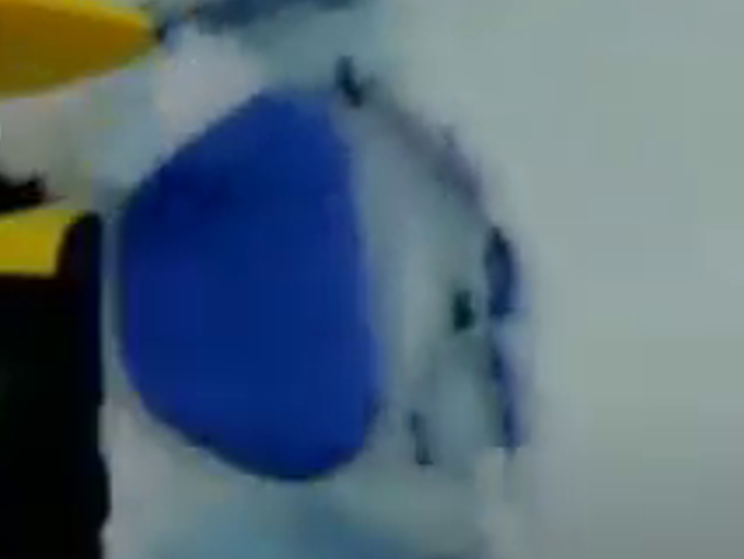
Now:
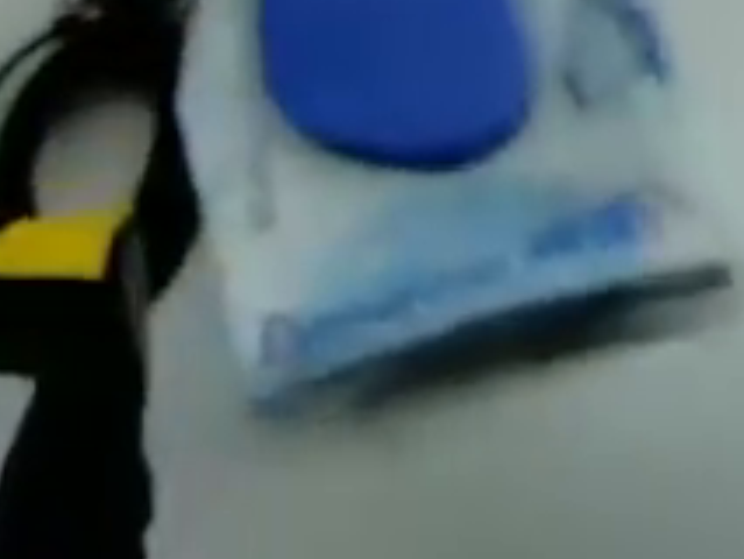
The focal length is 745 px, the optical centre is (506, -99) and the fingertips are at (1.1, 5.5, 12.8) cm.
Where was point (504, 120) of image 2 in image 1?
[339, 444]
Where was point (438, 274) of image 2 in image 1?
out of view
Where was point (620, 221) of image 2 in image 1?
out of view
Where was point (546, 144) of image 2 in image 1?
[378, 487]
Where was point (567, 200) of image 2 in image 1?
[390, 551]
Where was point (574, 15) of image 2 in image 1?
[434, 349]
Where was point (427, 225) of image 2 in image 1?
[245, 535]
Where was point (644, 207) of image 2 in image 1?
out of view
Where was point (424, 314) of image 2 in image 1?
out of view
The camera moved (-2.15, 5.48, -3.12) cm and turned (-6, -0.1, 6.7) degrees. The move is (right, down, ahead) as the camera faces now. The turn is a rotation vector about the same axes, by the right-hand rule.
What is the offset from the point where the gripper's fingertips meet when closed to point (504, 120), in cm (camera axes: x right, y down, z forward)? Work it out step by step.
Match in image 1: (339, 444)
Lens distortion: too large to triangulate
Depth ≈ 16.2 cm
Right of the camera = (x - centre x) · depth / focal length = (504 - 506) · 16.2 / 745 = 0.0 cm
Down from the camera = (y - centre y) · depth / focal length = (120 - (-99)) · 16.2 / 745 = 4.8 cm
From the fingertips = (right, down, depth) - fingertips = (0.0, 4.8, 16.2) - (1.1, 5.5, 12.8) = (-1.1, -0.7, 3.4) cm
Between the fingers? no
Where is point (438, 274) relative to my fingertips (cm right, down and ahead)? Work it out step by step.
Match in image 1: out of view, so can't triangulate
Depth ≈ 13.5 cm
Right of the camera ≈ -1.4 cm
Down from the camera ≈ 7.4 cm
From the fingertips = (right, down, depth) - fingertips = (-1.4, 7.4, 13.5) - (1.1, 5.5, 12.8) = (-2.5, 1.9, 0.7) cm
Between the fingers? no
